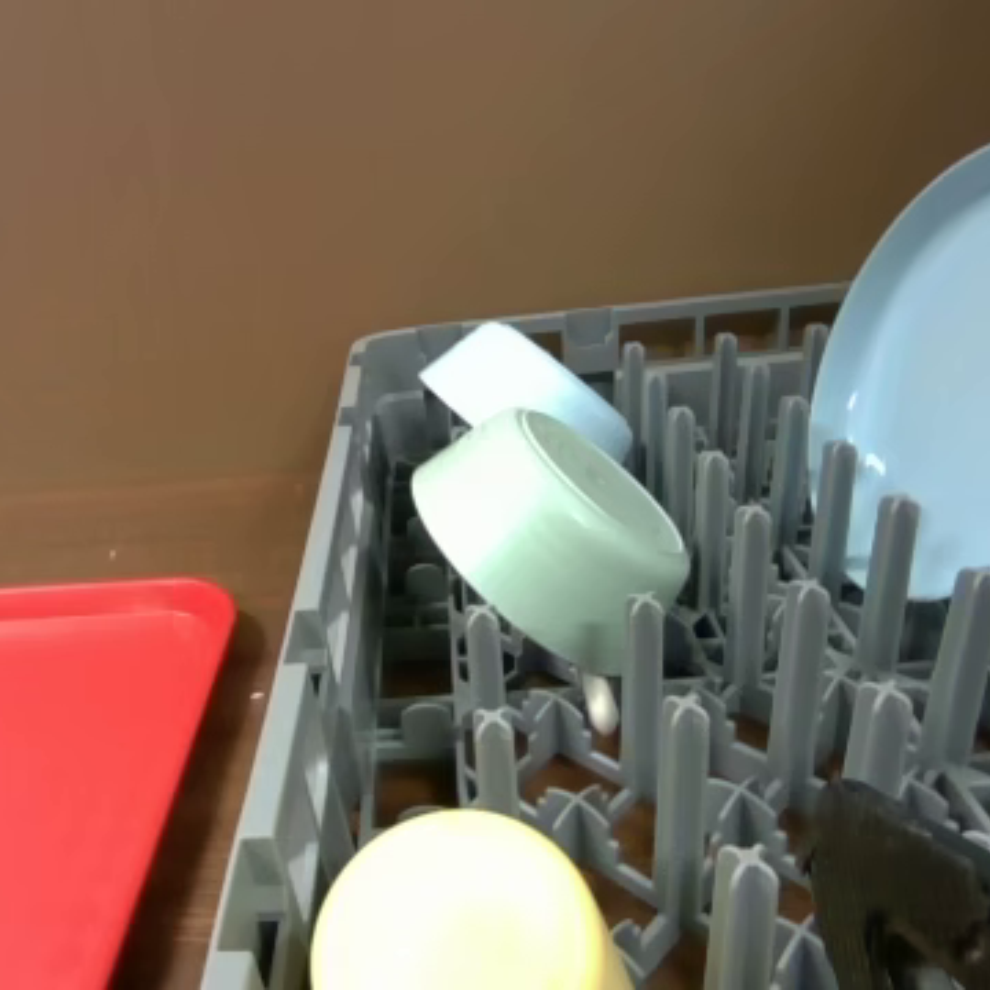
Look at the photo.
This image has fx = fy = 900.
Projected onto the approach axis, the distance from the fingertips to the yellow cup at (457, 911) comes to 0.055 m.
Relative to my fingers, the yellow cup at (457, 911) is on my right.
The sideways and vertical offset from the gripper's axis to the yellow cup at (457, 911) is 0.014 m to the right and 0.078 m down.
